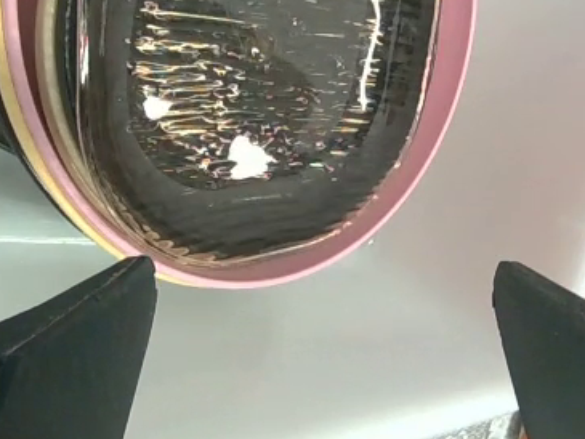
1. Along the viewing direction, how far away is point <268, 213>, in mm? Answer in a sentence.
The distance between the lens and point <268, 213> is 232 millimetres.
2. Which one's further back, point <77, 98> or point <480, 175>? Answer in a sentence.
Of the pair point <77, 98> and point <480, 175>, the one farther out is point <480, 175>.
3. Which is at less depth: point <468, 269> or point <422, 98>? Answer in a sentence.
Depth-wise, of point <468, 269> and point <422, 98>, the nearer is point <422, 98>.
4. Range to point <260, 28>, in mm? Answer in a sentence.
Along the camera's viewing axis, point <260, 28> is 205 millimetres out.
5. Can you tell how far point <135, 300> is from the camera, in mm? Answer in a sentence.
In this image, the depth of point <135, 300> is roughly 140 millimetres.
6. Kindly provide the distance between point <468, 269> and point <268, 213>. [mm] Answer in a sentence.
The segment joining point <468, 269> and point <268, 213> has a length of 166 millimetres.
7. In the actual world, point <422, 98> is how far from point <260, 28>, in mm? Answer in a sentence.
The segment joining point <422, 98> and point <260, 28> has a length of 85 millimetres.
